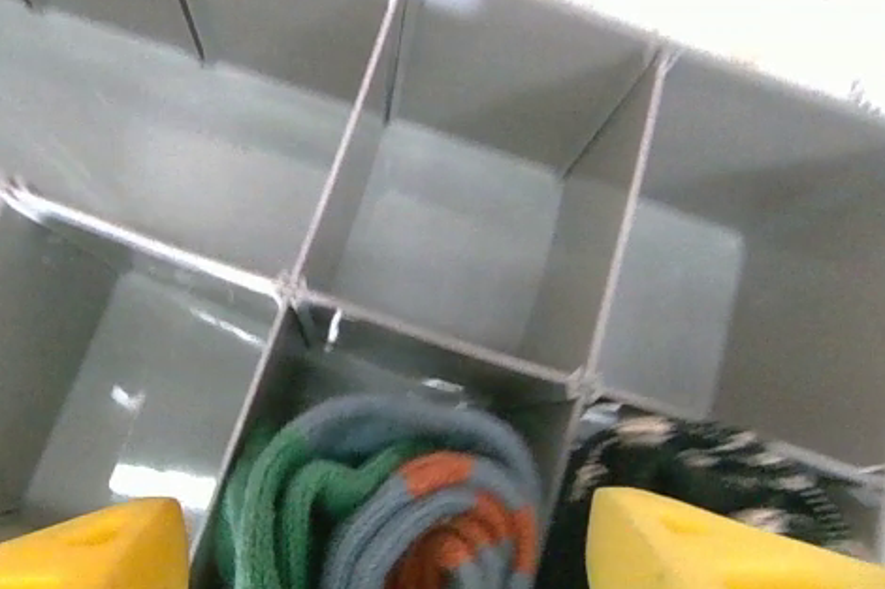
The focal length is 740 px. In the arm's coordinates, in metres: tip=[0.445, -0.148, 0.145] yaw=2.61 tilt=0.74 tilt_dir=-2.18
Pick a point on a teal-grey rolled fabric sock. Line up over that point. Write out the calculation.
Teal-grey rolled fabric sock: at (388, 565)
Spot straight below the gripper: (381, 523)
Offset right in the picture ≈ 0.001 m
Offset up in the picture ≈ -0.006 m
Picture right, in the arm's axes = (cos(yaw), sin(yaw)) = (cos(2.61), sin(2.61)) = (-0.862, 0.507)
Picture up, in the arm's axes = (-sin(yaw), cos(yaw)) = (-0.507, -0.862)
Move = offset right × picture right + offset up × picture up = 0.001 × (-0.862, 0.507) + (-0.006) × (-0.507, -0.862) = (0.002, 0.006) m
Goal = tip + move = (0.445, -0.148) + (0.002, 0.006) = (0.447, -0.142) m
Length of the move = √(0.002² + 0.006²) = 0.006 m
Already lined up (within 0.02 m)? 0.006 < 0.02, so yes
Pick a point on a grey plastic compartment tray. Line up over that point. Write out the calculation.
Grey plastic compartment tray: at (784, 187)
Spot straight below the gripper: (381, 523)
Offset right in the picture ≈ 0.111 m
Offset up in the picture ≈ 0.078 m
Picture right, in the arm's axes = (cos(yaw), sin(yaw)) = (cos(2.61), sin(2.61)) = (-0.862, 0.507)
Picture up, in the arm's axes = (-sin(yaw), cos(yaw)) = (-0.507, -0.862)
Move = offset right × picture right + offset up × picture up = 0.111 × (-0.862, 0.507) + 0.078 × (-0.507, -0.862) = (-0.135, -0.011) m
Goal = tip + move = (0.445, -0.148) + (-0.135, -0.011) = (0.310, -0.159) m
Length of the move = √((-0.135)² + (-0.011)²) = 0.135 m
Already lined up (within 0.02 m)? 0.135 ≥ 0.02, so no
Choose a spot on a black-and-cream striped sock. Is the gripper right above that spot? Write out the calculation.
Black-and-cream striped sock: at (708, 471)
Spot straight below the gripper: (381, 523)
Offset right in the picture ≈ 0.059 m
Offset up in the picture ≈ 0.007 m
Picture right, in the arm's axes = (cos(yaw), sin(yaw)) = (cos(2.61), sin(2.61)) = (-0.862, 0.507)
Picture up, in the arm's axes = (-sin(yaw), cos(yaw)) = (-0.507, -0.862)
Move = offset right × picture right + offset up × picture up = 0.059 × (-0.862, 0.507) + 0.007 × (-0.507, -0.862) = (-0.054, 0.024) m
Goal = tip + move = (0.445, -0.148) + (-0.054, 0.024) = (0.391, -0.124) m
Length of the move = √((-0.054)² + 0.024²) = 0.059 m
Lined up (within 0.02 m)? 0.059 ≥ 0.02, so no
